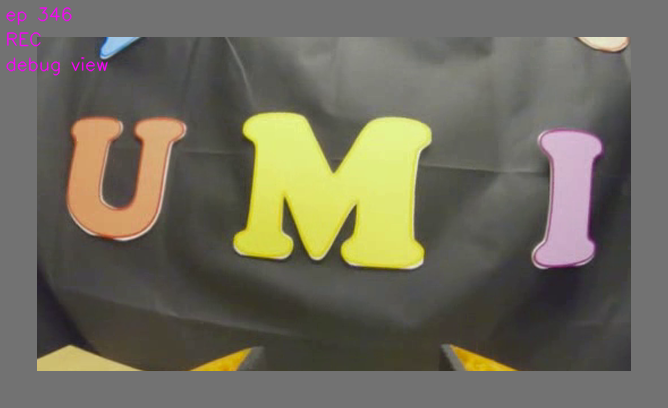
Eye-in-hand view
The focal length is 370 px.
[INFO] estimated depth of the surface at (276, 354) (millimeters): 628
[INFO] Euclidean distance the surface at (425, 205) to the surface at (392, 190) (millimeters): 65
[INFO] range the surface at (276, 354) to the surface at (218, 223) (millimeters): 301
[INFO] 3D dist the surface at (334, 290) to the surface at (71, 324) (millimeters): 609
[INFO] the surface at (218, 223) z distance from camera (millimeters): 651
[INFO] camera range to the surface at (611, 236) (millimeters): 581
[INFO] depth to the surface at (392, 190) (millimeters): 632
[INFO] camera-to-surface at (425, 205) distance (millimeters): 626
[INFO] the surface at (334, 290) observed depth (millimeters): 627
